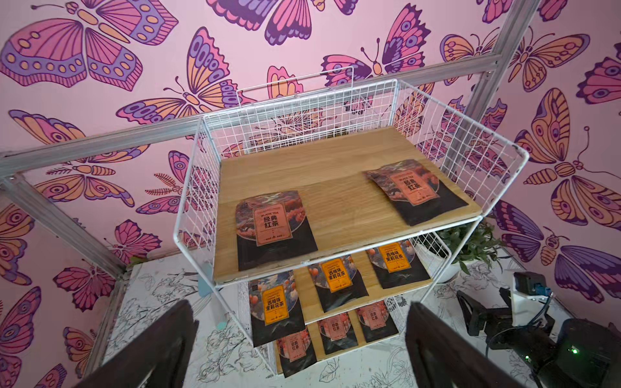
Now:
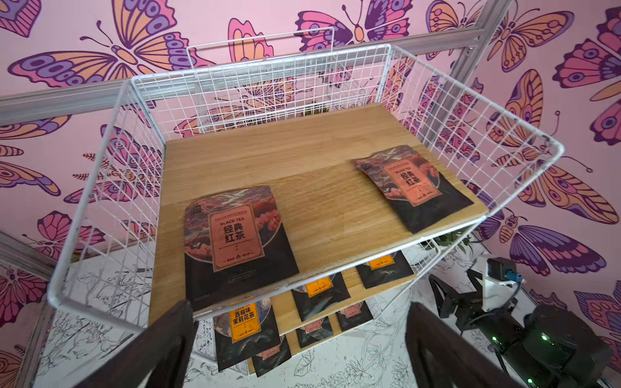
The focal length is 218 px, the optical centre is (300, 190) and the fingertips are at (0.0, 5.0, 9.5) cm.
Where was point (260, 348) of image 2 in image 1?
[288, 331]
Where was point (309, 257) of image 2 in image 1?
[326, 240]
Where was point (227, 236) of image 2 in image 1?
[266, 223]
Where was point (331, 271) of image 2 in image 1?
[343, 252]
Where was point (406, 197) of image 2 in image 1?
[407, 199]
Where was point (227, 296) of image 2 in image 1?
[266, 263]
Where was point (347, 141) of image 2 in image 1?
[361, 157]
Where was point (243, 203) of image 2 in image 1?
[277, 202]
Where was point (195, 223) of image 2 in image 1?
[243, 215]
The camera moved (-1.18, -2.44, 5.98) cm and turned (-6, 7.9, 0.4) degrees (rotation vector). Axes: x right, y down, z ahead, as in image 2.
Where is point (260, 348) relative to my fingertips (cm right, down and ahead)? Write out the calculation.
In image 1: (288, 331)
Lens distortion: small
With the camera's turn undone = (288, 331) rotated by (6, -7.9, -0.4) degrees = (260, 303)
Shift in y = 303 − 348 = -45 px
Pixels from centre = 303 − 190 = 113 px
Depth = (focal length × move down − pixels from centre × move ahead) / shift = (218 × (-2.44) − 113 × 5.98) / (-45) = (-531.92 − 675.74) / (-45) = -1207.66 / (-45) = 26.8 cm
Right of the camera ≈ -4.9 cm
Down from the camera ≈ 18.2 cm
From the fingertips = (right, down, depth) − fingertips = (-4.9, 18.2, 26.8) − (0.0, 5.0, 9.5) = (-4.9, 13.2, 17.3) cm
Between the fingers? no
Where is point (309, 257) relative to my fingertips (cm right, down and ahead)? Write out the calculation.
In image 1: (326, 240)
Lens distortion: small
With the camera's turn undone = (326, 240) rotated by (6, -7.9, -0.4) degrees = (296, 216)
Shift in y = 216 − 257 = -41 px
Pixels from centre = 216 − 190 = 26 px
Depth = (focal length × move down − pixels from centre × move ahead) / shift = (218 × (-2.44) − 26 × 5.98) / (-41) = (-531.92 − 155.48) / (-41) = -687.4 / (-41) = 16.8 cm
Right of the camera ≈ 0.7 cm
Down from the camera ≈ 4.8 cm
From the fingertips = (right, down, depth) − fingertips = (0.7, 4.8, 16.8) − (0.0, 5.0, 9.5) = (0.7, -0.2, 7.3) cm
Between the fingers? no
